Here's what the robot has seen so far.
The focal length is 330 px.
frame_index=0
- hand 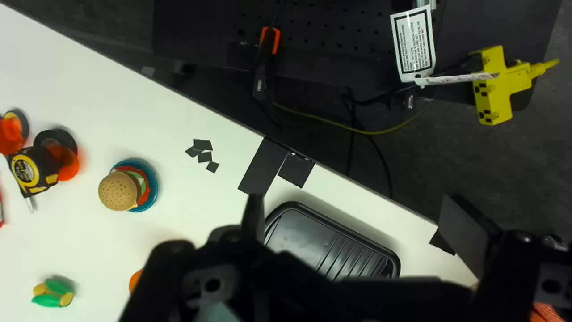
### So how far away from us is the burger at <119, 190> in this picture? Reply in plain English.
The depth is 54.9 cm.

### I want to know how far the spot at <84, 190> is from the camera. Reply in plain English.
Depth: 62.6 cm.

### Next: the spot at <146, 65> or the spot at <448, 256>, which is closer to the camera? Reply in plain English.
The nearer one is the spot at <448, 256>.

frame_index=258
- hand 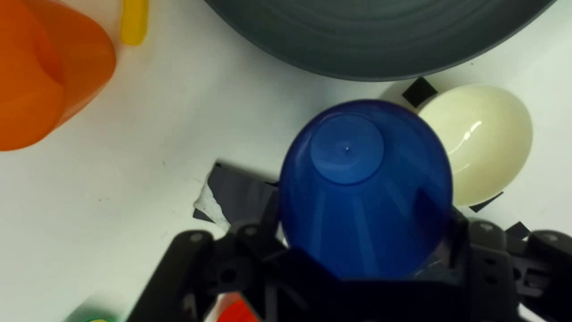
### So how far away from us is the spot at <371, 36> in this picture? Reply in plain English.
The camera is 20.5 cm from the spot at <371, 36>.

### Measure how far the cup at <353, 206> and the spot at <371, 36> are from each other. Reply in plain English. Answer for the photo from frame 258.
Approximately 11.3 cm.

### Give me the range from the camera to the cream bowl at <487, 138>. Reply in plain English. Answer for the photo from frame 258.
It's 22.2 cm away.

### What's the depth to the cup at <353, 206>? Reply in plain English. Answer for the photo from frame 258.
The depth is 15.6 cm.

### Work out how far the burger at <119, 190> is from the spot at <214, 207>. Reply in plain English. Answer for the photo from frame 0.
About 16.0 cm apart.

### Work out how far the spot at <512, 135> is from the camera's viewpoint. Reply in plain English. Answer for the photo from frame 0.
Close to 126.7 cm.

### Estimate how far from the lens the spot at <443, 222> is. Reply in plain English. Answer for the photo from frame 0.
Roughly 15.6 cm.

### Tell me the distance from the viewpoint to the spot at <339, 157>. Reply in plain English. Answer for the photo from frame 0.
135.7 cm.

